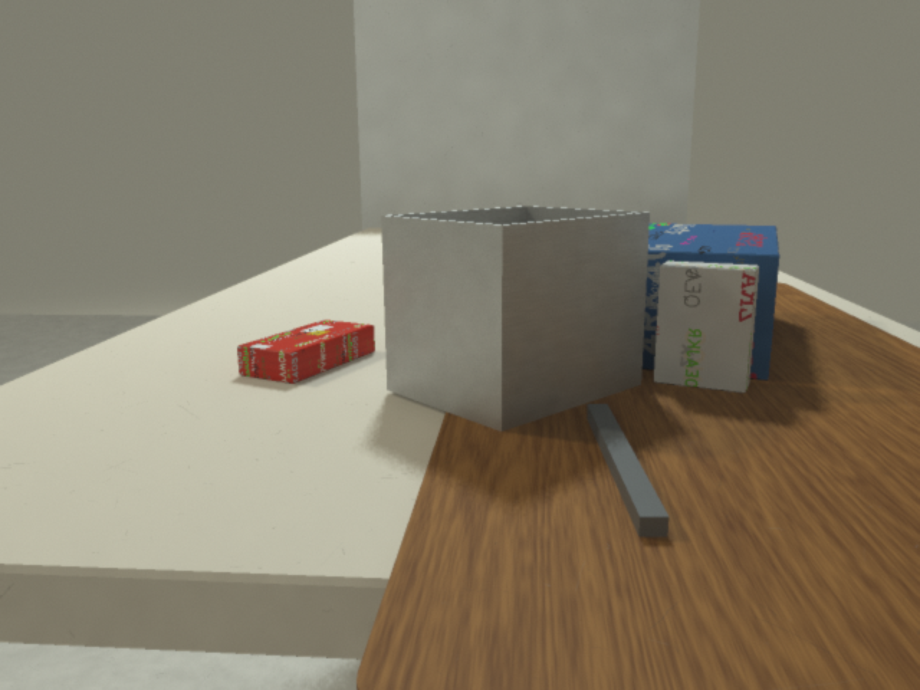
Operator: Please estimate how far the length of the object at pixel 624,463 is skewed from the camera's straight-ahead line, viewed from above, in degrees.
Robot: 1 deg
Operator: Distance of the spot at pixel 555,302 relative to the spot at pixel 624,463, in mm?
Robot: 92 millimeters
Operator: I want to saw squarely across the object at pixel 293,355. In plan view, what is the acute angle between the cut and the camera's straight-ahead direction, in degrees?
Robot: 62 deg
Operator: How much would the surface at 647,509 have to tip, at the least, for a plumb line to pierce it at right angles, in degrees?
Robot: 1 deg
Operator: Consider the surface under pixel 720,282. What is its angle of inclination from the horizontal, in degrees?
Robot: 90 deg
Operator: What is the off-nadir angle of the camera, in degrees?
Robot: 76 deg
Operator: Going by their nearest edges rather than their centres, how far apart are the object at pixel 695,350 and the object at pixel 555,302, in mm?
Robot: 8 millimeters
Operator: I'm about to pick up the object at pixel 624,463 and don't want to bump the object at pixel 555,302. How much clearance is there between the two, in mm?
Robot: 15 millimeters
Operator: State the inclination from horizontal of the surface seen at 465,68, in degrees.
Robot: 90 deg
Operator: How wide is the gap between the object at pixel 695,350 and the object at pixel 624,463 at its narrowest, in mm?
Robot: 67 millimeters
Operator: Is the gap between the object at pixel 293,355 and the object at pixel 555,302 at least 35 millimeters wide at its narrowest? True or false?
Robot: True
